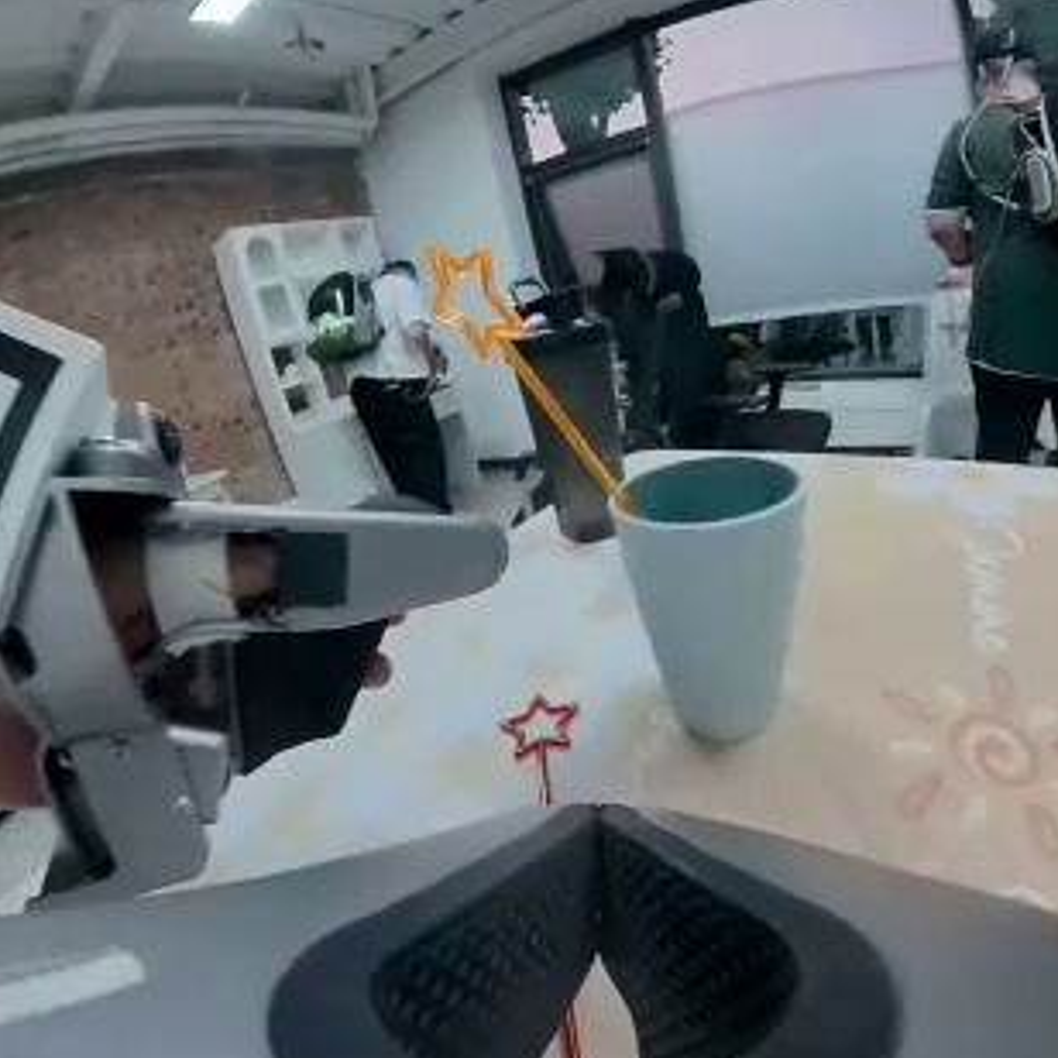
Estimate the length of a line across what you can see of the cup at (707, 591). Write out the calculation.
Actual size ≈ 13.5 cm
Edges: (707, 458), (707, 740)
Size in the image = 740 - 458 = 282 px
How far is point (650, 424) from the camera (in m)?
1.602
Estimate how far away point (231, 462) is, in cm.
261.0
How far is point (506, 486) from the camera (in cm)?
342.8
